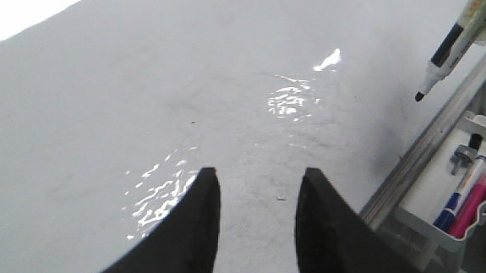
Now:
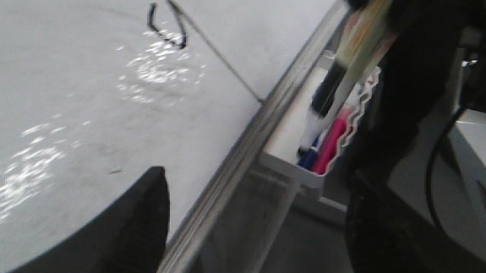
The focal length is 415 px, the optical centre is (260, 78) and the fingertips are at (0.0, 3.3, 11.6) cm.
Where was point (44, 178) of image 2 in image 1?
[235, 196]
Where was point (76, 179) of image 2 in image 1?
[255, 200]
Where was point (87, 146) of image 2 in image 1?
[262, 177]
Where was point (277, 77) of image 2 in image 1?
[414, 137]
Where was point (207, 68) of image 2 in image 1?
[350, 125]
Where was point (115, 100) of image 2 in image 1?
[281, 144]
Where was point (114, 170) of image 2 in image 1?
[280, 198]
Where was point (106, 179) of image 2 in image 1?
[275, 204]
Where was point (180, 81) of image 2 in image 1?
[329, 134]
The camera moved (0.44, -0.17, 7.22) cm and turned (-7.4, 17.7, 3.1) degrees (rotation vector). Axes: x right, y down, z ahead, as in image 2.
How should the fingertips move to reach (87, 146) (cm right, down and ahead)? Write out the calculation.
Same point in image 1: (262, 177)
Lens distortion: small
Corrected for the turn = (262, 177) rotated by (7.4, -17.7, -3.1) degrees = (135, 128)
Shift in x = 135 - 87 = 48 px
Pixels from centre = 135 - 260 = -125 px
Depth = (focal length × move right - pixels from centre × move ahead) / shift = (415 × 0.44 - (-125) × 7.22) / 48 = (182.6 - (-902.5)) / 48 = 1085.1 / 48 = 22.6 cm
Right of the camera = (x - centre x) × depth / focal length = (87 - 260) × 22.6 / 415 = -9.4 cm
Down from the camera = (y - centre y) × depth / focal length = (146 - 78) × 22.6 / 415 = 3.7 cm
From the fingertips = (right, down, depth) - fingertips = (-9.4, 3.7, 22.6) - (0.0, 3.3, 11.6) = (-9.4, 0.4, 11.0) cm
Between the fingers? no
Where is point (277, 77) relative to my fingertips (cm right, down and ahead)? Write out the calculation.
Same point in image 1: (414, 137)
Lens distortion: small
Corrected for the turn = (414, 137) rotated by (7.4, -17.7, -3.1) degrees = (280, 76)
Shift in x = 280 - 277 = 3 px, too small to triangulate
Depth ≈ 35.9 cm
Right of the camera = (x - centre x) × depth / focal length = (277 - 260) × 35.9 / 415 = 1.5 cm
Down from the camera = (y - centre y) × depth / focal length = (77 - 78) × 35.9 / 415 = -0.1 cm
From the fingertips = (right, down, depth) - fingertips = (1.5, -0.1, 35.9) - (0.0, 3.3, 11.6) = (1.5, -3.4, 24.3) cm
Between the fingers? no
